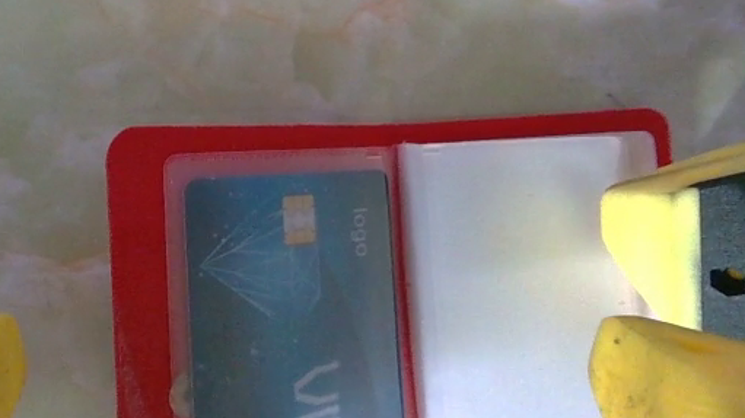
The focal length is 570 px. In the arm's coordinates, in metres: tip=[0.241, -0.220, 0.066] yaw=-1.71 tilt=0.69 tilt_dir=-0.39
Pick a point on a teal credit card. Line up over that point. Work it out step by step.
Teal credit card: at (296, 375)
Going straight down, the gripper lands at: (273, 285)
Gap right in the image ≈ 0.006 m
Gap up in the image ≈ -0.019 m
Image right, in the arm's axes = (cos(yaw), sin(yaw)) = (cos(-1.71), sin(-1.71)) = (-0.139, -0.990)
Image up, in the arm's axes = (-sin(yaw), cos(yaw)) = (0.990, -0.139)
Move = gap right × image right + gap up × image up = 0.006 × (-0.139, -0.990) + (-0.019) × (0.990, -0.139) = (-0.020, -0.003) m
Target = tip + move = (0.241, -0.220) + (-0.020, -0.003) = (0.221, -0.223) m
Distance to move = √((-0.020)² + (-0.003)²) = 0.02022 m
Lined up before moving (within 0.02 m)? 0.02022 ≥ 0.02, so no
